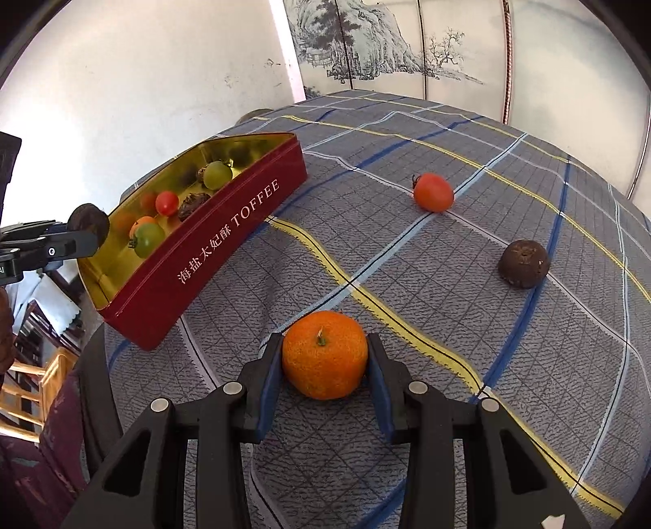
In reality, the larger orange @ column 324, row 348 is 4 cm wide.
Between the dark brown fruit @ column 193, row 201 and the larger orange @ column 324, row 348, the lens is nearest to the larger orange.
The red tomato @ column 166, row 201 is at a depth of 24 cm.
